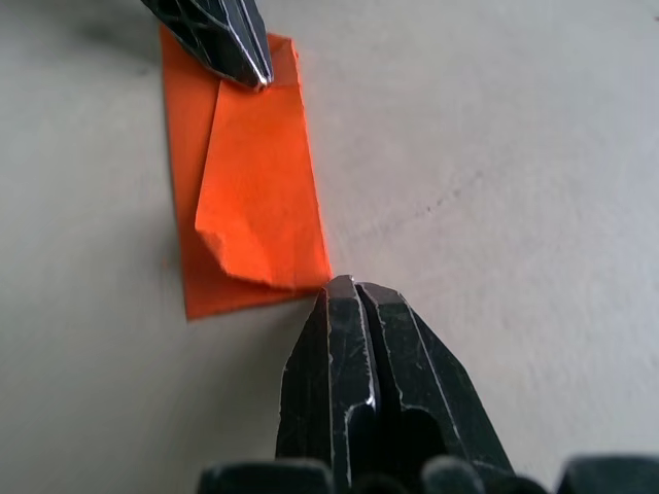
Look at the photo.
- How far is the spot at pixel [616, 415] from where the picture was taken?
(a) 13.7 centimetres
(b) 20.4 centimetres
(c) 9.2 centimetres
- (c) 9.2 centimetres
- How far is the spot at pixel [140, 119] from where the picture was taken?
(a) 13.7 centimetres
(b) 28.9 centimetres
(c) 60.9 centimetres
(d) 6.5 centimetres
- (a) 13.7 centimetres
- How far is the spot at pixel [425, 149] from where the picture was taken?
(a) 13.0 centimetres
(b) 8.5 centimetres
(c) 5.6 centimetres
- (a) 13.0 centimetres
